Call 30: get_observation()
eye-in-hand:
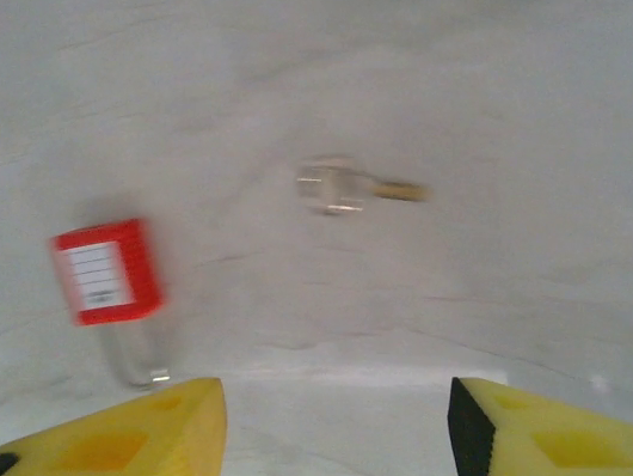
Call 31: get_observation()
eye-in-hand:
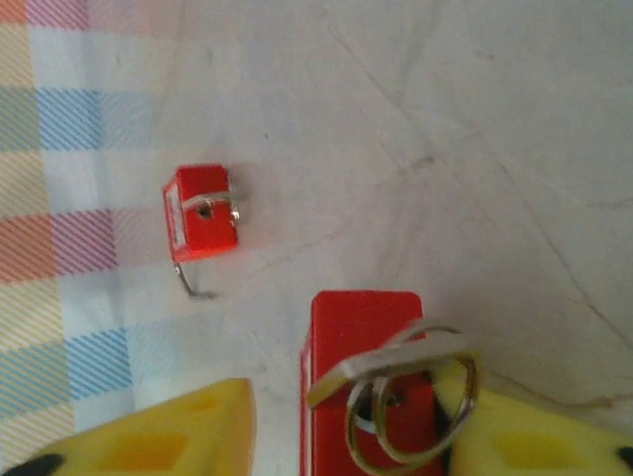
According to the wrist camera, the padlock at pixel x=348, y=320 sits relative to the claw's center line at 1.8 cm up.
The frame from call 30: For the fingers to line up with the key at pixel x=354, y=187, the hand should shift 0.8 cm to the right.
